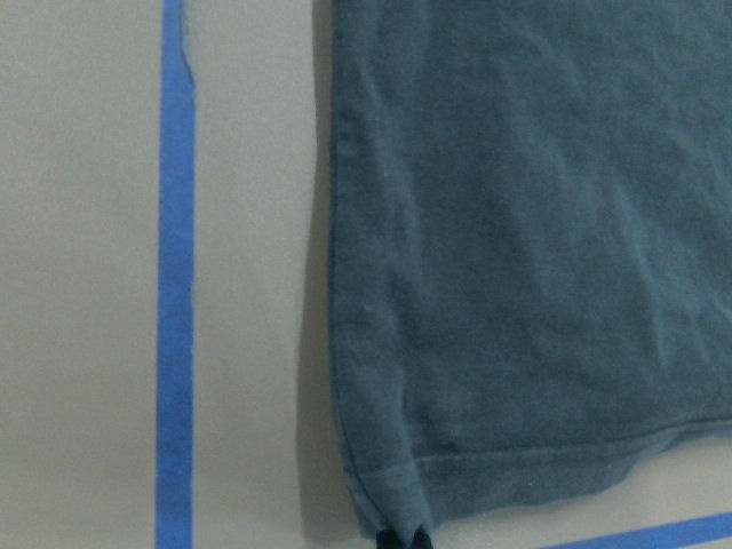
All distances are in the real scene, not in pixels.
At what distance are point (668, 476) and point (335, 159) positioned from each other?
178 mm

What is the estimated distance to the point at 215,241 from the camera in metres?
0.16

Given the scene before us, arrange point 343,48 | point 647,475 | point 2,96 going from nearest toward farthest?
point 2,96
point 343,48
point 647,475

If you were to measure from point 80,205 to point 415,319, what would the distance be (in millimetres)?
104

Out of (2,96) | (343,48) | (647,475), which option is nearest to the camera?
(2,96)

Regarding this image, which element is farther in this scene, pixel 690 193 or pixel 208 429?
pixel 690 193

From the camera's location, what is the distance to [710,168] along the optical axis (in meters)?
0.22

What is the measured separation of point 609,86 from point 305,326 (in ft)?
0.49

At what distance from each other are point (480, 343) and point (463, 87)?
3.49 inches

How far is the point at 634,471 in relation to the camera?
0.20 m

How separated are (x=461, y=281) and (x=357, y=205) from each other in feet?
0.14

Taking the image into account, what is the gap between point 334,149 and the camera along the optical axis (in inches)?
6.71

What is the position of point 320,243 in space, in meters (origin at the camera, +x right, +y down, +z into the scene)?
(-0.015, -0.011, 0.169)

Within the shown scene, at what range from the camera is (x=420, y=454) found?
0.16 m

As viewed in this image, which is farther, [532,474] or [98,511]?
[532,474]

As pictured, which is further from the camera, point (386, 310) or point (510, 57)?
point (510, 57)

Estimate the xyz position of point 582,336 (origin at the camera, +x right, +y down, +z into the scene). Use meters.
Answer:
(0.076, 0.021, 0.186)

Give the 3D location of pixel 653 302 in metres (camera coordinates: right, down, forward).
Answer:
(0.107, 0.009, 0.198)

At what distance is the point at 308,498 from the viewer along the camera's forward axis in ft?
0.53

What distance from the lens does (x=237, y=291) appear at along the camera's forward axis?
0.525 feet

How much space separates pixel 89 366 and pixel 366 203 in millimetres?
93

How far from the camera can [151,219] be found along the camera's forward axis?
154 mm

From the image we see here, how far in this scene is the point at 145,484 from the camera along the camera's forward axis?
5.88 inches
